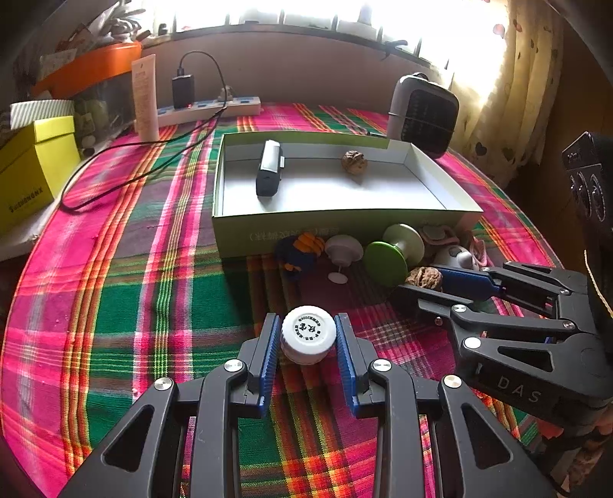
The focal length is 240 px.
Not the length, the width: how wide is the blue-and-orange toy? 27 millimeters
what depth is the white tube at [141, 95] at 212 millimeters
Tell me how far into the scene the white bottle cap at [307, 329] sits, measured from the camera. 108 millimeters
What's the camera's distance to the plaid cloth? 122 millimeters
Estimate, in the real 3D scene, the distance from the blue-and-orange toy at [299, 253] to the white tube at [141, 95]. 335 millimeters
